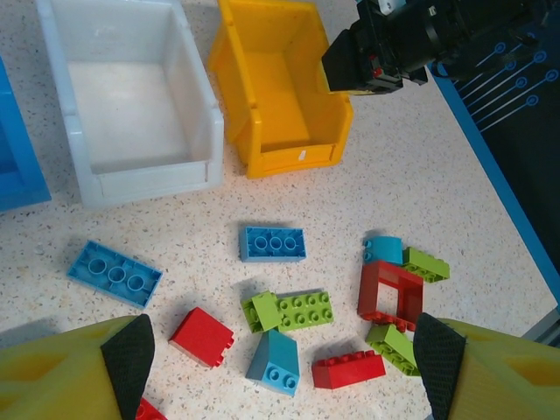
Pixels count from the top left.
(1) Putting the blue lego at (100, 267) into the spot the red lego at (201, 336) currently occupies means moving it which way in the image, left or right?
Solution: Right.
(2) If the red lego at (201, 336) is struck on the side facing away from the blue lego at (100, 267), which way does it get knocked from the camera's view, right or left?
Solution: Left.
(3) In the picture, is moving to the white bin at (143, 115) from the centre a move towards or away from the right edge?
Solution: Away from.
